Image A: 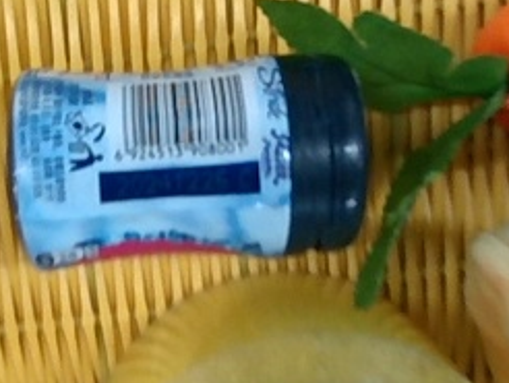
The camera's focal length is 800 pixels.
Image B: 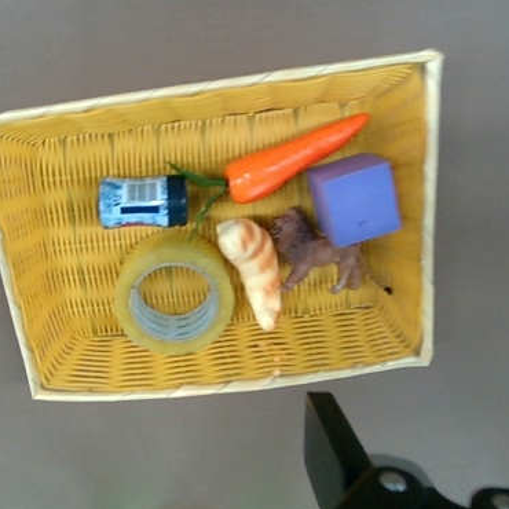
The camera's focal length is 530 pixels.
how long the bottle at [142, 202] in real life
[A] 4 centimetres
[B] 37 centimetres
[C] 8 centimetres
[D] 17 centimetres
C
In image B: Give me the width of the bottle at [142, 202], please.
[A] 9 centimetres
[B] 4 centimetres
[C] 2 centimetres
B
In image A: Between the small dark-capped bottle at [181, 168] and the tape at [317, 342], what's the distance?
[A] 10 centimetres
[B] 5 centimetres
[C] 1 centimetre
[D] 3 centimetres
B
